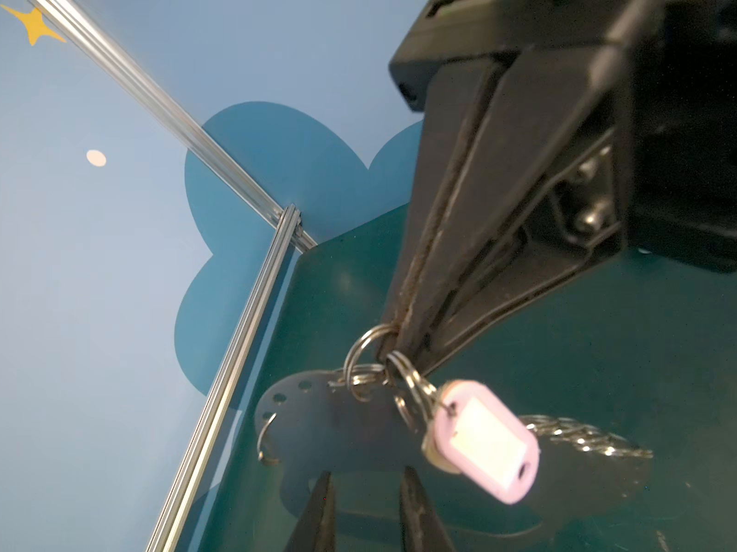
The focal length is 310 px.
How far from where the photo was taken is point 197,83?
56.7 centimetres

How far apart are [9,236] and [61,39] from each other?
0.987ft

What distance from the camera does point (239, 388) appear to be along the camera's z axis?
57.5 centimetres

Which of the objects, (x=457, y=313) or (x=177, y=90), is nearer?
(x=457, y=313)

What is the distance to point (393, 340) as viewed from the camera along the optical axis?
8.6 cm

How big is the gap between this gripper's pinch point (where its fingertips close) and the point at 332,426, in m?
0.019

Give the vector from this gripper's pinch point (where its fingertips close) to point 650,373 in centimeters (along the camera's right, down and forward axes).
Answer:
(25.0, 2.0, 18.1)

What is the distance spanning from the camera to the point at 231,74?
55.0 cm

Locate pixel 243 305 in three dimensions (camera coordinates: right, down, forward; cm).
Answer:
(-25.8, 6.0, 63.1)

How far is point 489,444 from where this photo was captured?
0.270ft

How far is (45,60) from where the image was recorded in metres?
0.469

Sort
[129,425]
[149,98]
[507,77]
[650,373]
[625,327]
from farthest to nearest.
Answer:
[149,98]
[129,425]
[625,327]
[650,373]
[507,77]

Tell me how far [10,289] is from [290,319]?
0.402m

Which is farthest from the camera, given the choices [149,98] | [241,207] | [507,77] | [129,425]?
[241,207]

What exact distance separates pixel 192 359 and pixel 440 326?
1.843ft

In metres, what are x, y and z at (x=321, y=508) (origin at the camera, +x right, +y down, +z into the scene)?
(-0.011, 0.052, 0.070)

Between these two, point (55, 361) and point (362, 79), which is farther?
point (362, 79)

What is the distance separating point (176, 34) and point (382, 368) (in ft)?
2.137

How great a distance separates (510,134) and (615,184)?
30mm

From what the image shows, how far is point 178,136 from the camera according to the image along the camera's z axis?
0.604 meters

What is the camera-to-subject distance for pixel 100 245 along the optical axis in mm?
462

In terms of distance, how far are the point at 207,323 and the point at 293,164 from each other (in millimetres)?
338

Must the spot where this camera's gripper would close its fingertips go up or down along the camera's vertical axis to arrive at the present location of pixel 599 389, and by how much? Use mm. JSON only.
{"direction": "down", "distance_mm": 39}

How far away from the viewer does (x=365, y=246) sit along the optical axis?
0.639 m

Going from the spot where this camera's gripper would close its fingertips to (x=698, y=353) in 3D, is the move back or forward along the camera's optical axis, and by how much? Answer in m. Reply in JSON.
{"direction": "forward", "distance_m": 0.172}

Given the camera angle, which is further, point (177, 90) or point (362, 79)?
point (177, 90)

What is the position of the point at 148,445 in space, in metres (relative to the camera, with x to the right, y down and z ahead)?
(-0.337, 0.241, 0.445)
